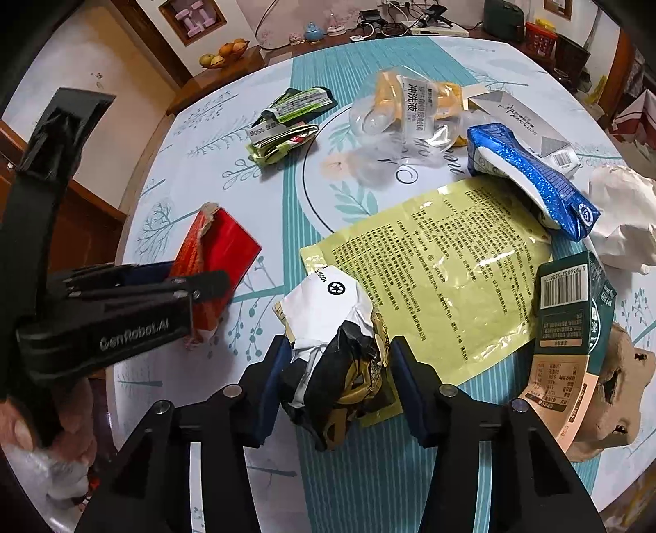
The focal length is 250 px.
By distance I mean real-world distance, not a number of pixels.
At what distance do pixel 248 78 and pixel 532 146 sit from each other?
0.440 meters

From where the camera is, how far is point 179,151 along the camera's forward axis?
0.922ft

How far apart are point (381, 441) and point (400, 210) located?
0.148 m

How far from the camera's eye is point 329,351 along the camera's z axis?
0.307 feet

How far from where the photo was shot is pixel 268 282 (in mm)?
177

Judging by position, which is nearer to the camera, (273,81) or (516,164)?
(516,164)

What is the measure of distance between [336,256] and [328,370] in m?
0.088

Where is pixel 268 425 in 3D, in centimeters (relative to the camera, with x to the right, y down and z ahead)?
(-2.4, 5.0, 7.4)

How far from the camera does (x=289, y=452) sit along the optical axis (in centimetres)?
13.3

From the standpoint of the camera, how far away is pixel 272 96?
27.1 cm

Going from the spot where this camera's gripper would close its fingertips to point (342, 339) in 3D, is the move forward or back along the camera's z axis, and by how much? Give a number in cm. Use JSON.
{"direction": "back", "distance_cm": 3.3}

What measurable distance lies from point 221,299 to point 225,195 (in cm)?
10.9

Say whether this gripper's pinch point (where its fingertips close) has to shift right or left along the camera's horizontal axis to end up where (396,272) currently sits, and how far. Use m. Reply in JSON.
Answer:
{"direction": "right", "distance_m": 0.033}

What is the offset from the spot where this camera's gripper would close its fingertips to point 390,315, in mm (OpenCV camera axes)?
(29, -16, 11)

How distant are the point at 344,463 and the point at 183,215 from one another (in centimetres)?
26.9

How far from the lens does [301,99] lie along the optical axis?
20.9 cm

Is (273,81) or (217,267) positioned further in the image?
(273,81)

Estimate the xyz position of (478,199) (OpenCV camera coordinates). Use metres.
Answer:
(0.097, -0.056, 0.149)

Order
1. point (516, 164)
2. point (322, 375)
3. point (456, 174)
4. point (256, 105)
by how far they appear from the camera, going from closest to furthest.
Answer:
point (322, 375) → point (516, 164) → point (456, 174) → point (256, 105)

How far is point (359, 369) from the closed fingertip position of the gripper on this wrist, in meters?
0.031

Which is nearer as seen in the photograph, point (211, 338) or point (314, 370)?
point (314, 370)

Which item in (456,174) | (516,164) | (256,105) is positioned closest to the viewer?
(516,164)

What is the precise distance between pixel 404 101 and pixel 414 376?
0.183 metres

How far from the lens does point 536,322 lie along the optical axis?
4.70 inches

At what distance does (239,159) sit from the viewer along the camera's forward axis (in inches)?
9.16

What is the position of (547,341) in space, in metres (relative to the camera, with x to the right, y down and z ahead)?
(0.116, 0.035, 0.101)

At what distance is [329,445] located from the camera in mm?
91
